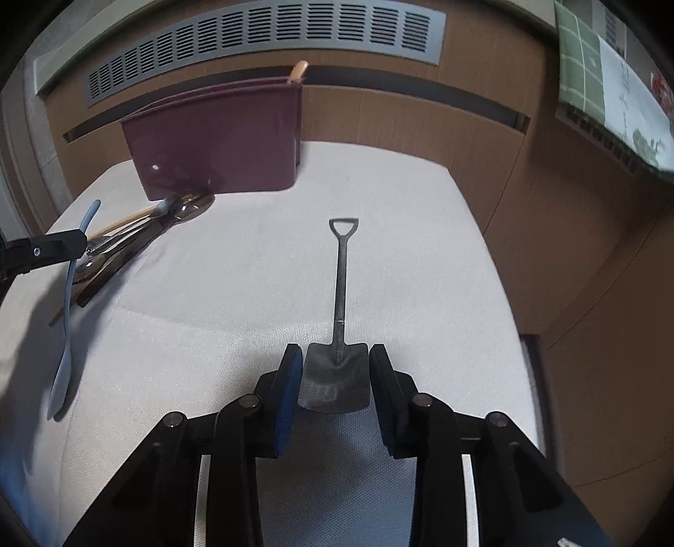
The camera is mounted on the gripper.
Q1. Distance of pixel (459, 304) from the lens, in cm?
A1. 16cm

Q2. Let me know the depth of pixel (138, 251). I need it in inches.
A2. 7in

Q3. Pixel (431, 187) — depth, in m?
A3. 0.26m

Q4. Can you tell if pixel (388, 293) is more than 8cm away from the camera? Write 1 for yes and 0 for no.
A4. 1

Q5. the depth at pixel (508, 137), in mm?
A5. 263mm

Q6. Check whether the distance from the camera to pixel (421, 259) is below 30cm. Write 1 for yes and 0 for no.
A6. 1

